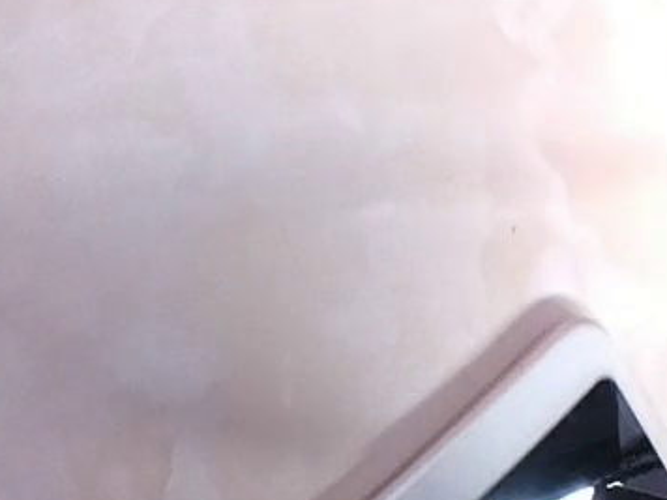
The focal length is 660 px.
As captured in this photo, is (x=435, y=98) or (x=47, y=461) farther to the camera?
(x=435, y=98)

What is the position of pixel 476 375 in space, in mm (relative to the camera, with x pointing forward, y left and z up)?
(124, -28, -24)

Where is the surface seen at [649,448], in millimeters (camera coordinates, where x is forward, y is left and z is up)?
(134, -72, -44)

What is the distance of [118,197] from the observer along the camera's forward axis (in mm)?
108

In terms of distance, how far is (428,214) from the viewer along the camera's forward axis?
0.402 ft

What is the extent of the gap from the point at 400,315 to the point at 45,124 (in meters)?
0.072

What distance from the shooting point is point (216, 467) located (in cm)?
11.1

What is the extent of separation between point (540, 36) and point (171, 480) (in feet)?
0.374

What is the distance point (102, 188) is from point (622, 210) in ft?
0.345

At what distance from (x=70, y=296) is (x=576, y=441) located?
0.340 ft

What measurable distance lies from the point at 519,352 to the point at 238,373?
0.055 m

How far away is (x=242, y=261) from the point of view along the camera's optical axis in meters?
0.114

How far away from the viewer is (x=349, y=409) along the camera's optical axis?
0.118 meters

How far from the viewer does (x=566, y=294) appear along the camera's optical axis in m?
0.130

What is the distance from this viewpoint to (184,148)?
0.112 meters

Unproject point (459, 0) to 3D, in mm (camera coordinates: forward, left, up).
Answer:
(126, -25, 51)

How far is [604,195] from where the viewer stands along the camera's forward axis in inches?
5.25

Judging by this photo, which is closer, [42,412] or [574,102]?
[42,412]

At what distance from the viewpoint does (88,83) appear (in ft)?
0.353

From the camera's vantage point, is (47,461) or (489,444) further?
(489,444)

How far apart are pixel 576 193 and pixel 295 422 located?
73 mm
